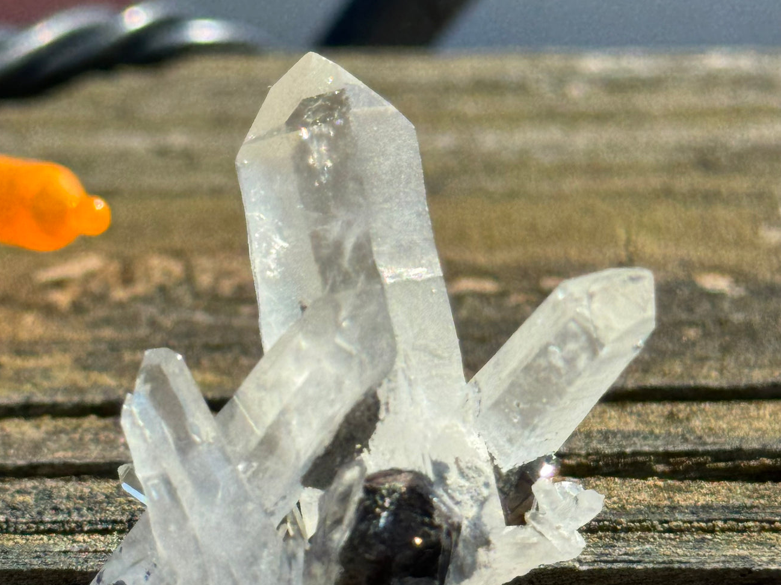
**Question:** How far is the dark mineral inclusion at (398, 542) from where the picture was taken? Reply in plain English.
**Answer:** Relative to the camera, the dark mineral inclusion at (398, 542) sits at a depth of 9.1 centimetres.

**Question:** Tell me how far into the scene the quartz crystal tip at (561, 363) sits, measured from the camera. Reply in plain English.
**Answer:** The camera is separated from the quartz crystal tip at (561, 363) by 9.5 centimetres.

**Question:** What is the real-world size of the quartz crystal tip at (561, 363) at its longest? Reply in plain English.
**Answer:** Taking its longest dimension, the quartz crystal tip at (561, 363) measures about 1.4 centimetres.

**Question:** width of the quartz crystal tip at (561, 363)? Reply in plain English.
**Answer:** For the quartz crystal tip at (561, 363), the width is 0.6 centimetres.

